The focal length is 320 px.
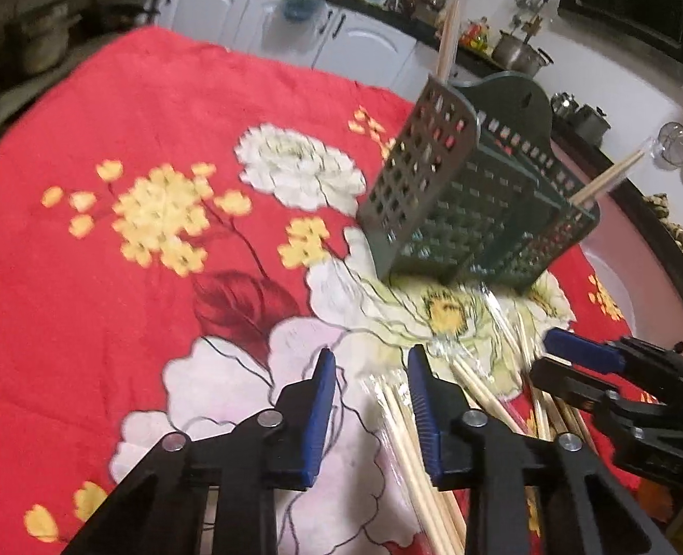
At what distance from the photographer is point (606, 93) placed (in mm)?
820

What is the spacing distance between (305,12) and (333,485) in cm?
154.6

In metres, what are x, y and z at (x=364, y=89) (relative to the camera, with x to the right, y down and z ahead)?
(0.032, -0.309, 0.462)

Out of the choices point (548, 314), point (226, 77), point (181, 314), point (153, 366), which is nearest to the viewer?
point (153, 366)

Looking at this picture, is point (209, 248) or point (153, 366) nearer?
point (153, 366)

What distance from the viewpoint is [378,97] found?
1.516ft

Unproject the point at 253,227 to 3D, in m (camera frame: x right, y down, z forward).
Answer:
(-0.054, -0.031, 0.191)

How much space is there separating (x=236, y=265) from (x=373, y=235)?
0.102m

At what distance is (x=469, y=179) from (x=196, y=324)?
16.0 cm

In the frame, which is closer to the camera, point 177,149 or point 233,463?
point 233,463

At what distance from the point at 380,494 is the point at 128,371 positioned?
12.3 centimetres

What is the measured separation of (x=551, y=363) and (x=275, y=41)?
1.602 m

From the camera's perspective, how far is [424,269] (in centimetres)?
22.2

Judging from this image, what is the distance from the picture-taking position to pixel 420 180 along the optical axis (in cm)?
18.0

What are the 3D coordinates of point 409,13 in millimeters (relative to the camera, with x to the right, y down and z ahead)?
(360, -1571, 1377)

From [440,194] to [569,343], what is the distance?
126mm

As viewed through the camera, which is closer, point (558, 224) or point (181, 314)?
point (181, 314)

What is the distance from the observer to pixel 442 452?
66 mm

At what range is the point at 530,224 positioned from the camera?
0.673 feet

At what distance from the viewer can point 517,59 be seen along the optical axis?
3.147ft

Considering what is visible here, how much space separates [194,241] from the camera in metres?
0.167

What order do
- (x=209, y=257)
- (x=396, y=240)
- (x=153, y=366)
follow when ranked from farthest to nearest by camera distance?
(x=396, y=240) > (x=209, y=257) > (x=153, y=366)

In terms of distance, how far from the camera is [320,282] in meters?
0.183
